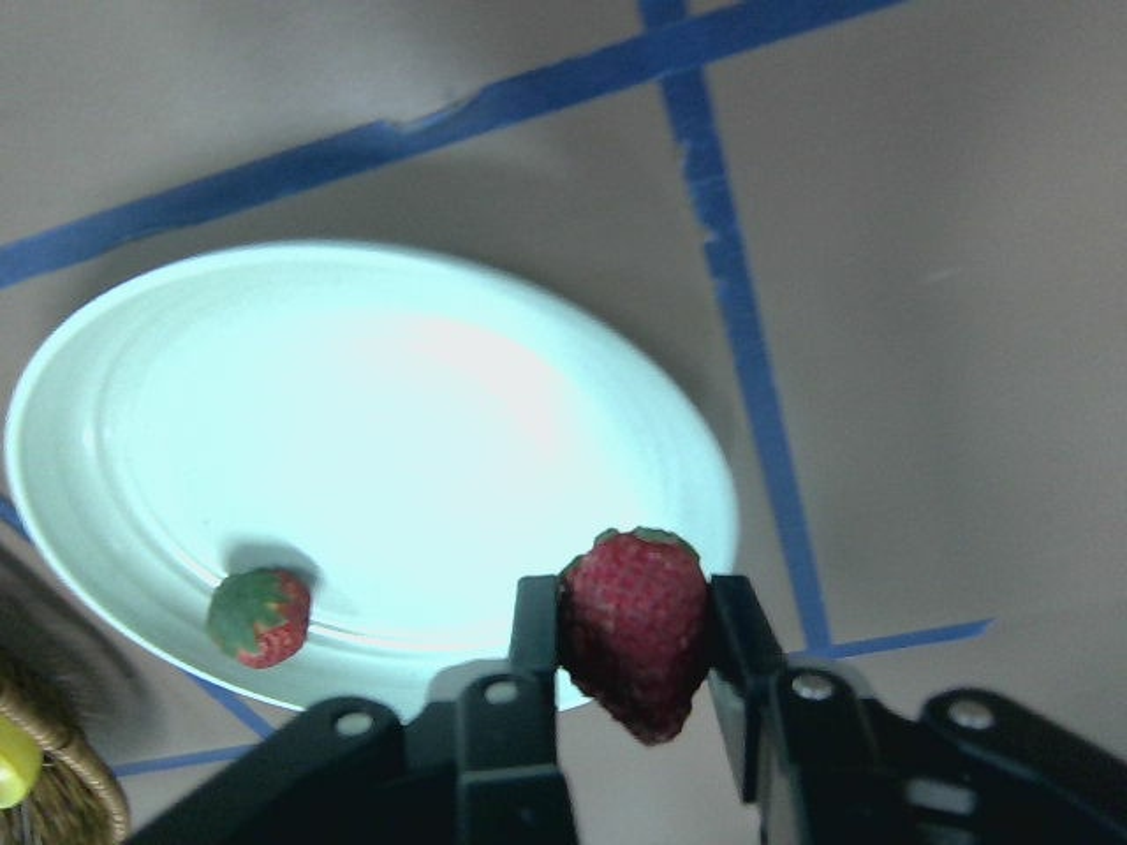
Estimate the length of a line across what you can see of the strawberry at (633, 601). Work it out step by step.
Actual size ≈ 3.4 cm
Opposite edges: (633, 530), (633, 733)
Size in pixels = 733 − 530 = 203 px
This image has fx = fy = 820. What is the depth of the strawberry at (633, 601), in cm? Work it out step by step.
Distance from the camera = focal length × actual size ÷ size in pixels = 820 × 3.4 ÷ 203 = 13.7 cm
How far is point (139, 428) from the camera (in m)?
0.22
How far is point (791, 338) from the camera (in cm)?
21.3
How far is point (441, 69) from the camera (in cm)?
16.8
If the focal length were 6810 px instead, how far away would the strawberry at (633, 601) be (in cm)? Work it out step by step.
Distance from the camera = focal length × actual size ÷ size in pixels = 6810 × 3.4 ÷ 203 = 114.1 cm
